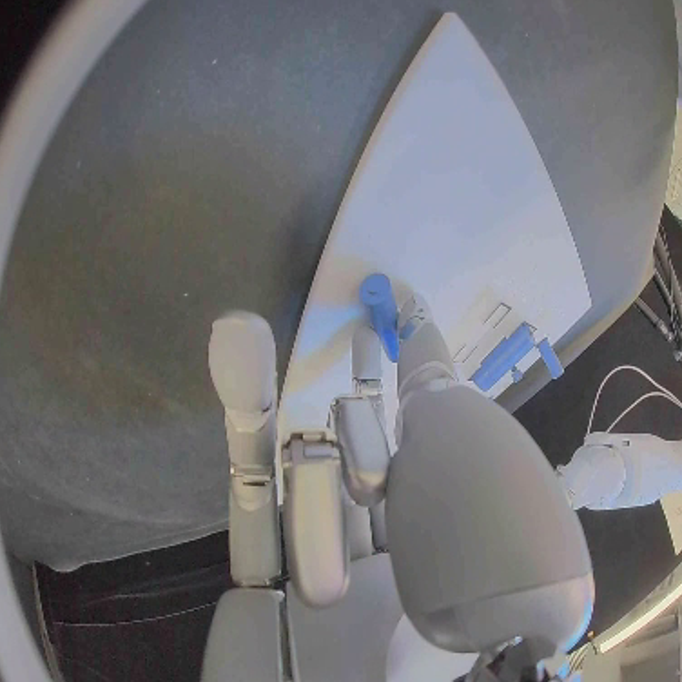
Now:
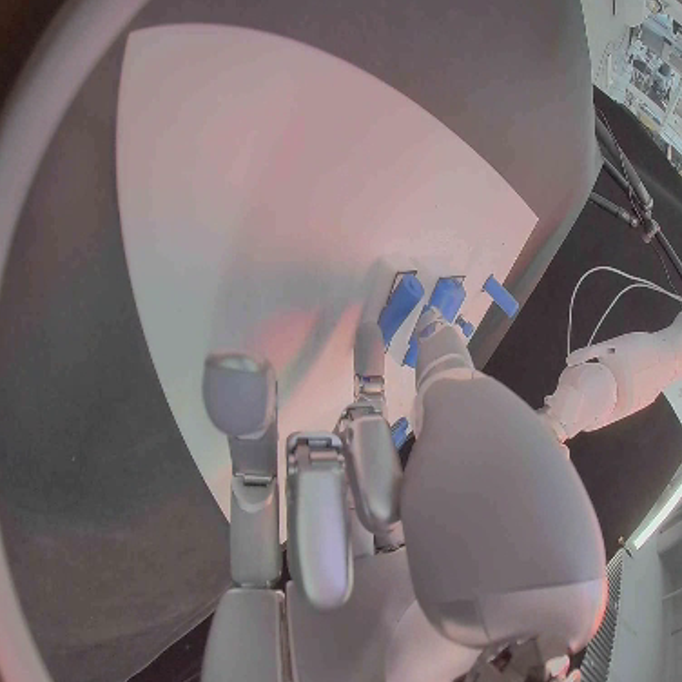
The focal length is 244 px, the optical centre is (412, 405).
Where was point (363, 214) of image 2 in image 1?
[498, 248]
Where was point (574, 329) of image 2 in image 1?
[596, 414]
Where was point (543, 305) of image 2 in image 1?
[572, 384]
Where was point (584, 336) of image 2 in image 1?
[605, 423]
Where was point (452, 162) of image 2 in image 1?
[557, 237]
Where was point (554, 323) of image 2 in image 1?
[578, 404]
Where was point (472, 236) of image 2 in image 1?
[546, 298]
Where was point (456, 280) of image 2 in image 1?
[530, 330]
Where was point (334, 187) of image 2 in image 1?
[493, 220]
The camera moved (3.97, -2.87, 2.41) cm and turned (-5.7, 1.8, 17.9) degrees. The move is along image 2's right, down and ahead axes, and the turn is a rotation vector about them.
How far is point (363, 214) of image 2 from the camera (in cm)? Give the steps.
Match in image 1: (498, 248)
Lens distortion: too large to triangulate
Estimated depth: about 9.1 cm
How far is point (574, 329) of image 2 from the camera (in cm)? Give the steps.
Match in image 1: (596, 414)
Lens distortion: too large to triangulate
Estimated depth: about 61.4 cm
